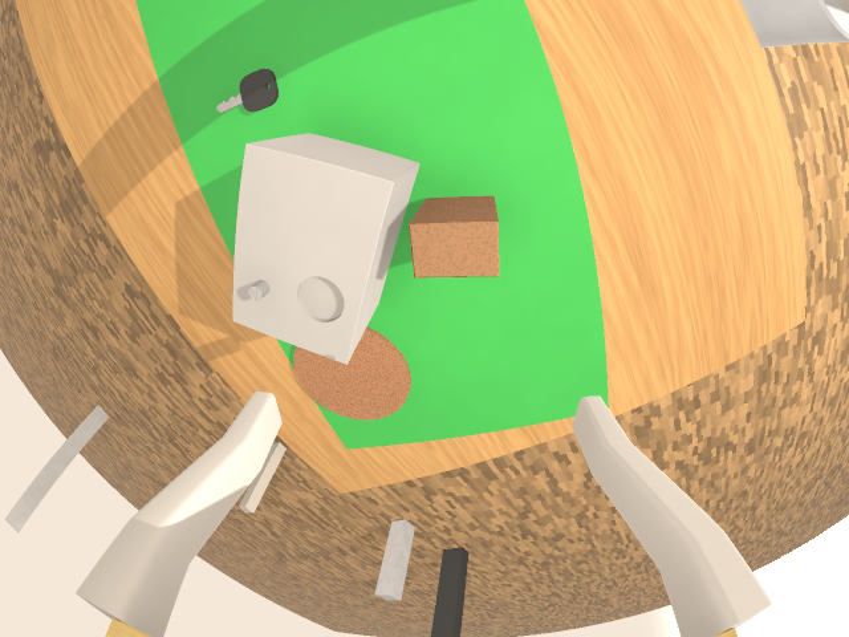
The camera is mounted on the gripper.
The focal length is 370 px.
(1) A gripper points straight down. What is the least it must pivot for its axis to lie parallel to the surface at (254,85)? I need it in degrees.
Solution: 90°
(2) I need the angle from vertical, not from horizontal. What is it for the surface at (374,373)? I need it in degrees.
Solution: 90°
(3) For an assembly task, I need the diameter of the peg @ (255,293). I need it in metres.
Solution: 0.008 m
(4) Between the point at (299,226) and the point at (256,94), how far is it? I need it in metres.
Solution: 0.117 m
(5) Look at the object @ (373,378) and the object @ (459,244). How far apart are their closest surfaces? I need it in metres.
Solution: 0.083 m
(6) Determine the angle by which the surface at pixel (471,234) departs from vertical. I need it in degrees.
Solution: 90°
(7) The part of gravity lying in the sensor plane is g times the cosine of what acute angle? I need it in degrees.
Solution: 59°
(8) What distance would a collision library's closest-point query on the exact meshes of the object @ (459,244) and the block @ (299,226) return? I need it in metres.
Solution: 0.010 m
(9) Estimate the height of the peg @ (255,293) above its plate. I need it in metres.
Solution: 0.008 m
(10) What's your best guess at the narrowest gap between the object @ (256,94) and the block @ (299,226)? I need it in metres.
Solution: 0.033 m
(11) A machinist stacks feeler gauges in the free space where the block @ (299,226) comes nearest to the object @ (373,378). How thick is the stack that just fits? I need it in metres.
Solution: 0.022 m
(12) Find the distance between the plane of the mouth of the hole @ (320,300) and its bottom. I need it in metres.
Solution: 0.003 m
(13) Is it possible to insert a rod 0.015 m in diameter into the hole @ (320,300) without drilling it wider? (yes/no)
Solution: yes
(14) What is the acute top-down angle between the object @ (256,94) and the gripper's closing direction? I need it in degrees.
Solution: 11°
